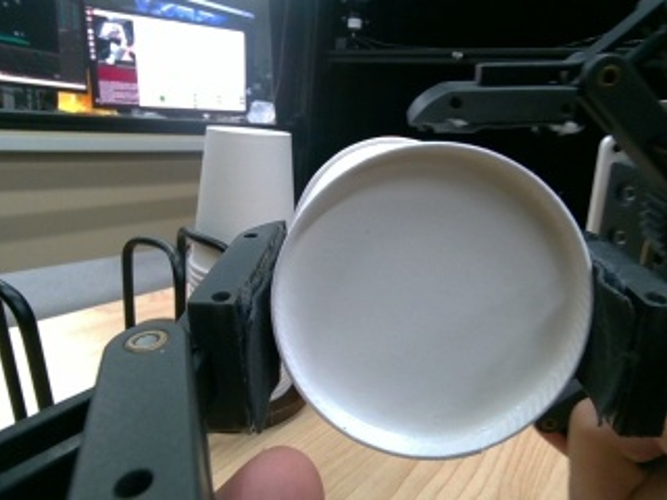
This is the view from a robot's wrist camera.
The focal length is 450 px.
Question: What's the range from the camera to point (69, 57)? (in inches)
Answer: around 64.7 inches

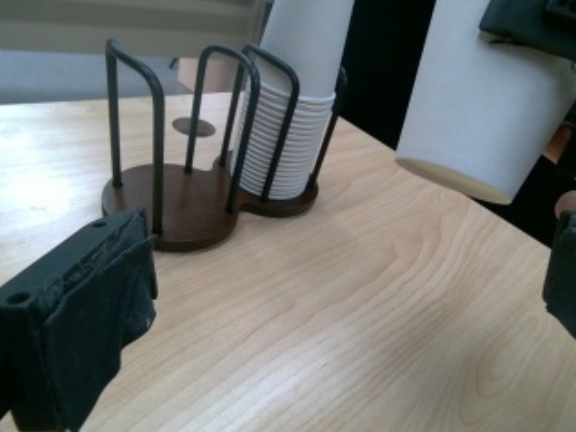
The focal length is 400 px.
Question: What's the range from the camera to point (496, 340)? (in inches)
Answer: around 12.0 inches

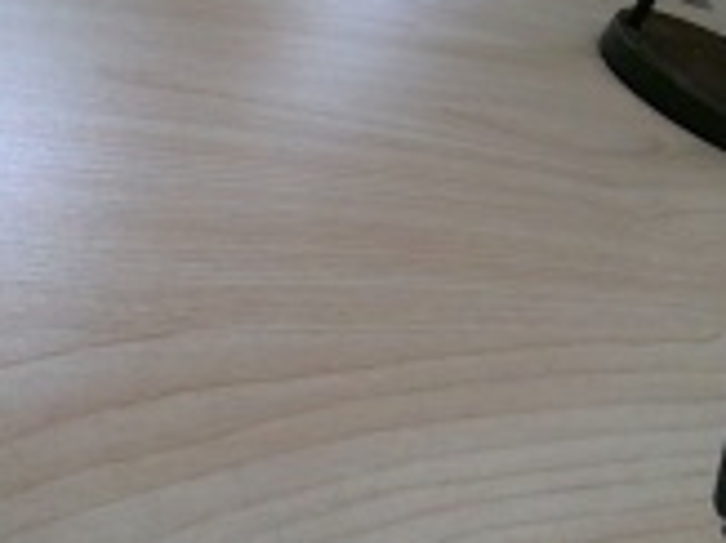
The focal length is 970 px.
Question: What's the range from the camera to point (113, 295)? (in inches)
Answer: around 7.1 inches

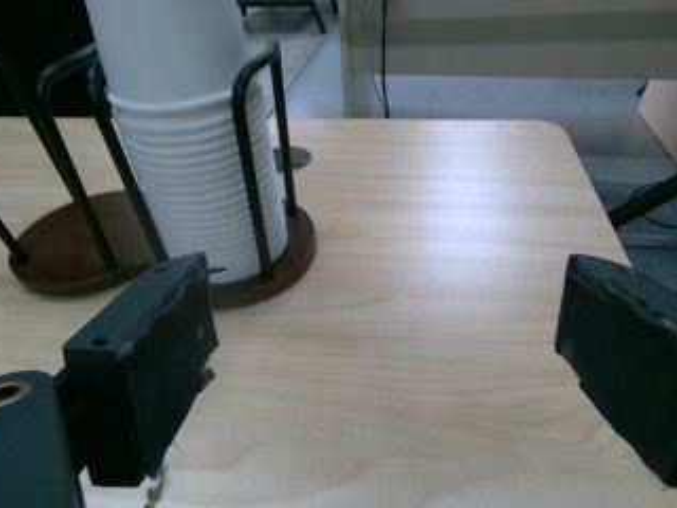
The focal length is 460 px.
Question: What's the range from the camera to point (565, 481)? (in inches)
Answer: around 7.3 inches

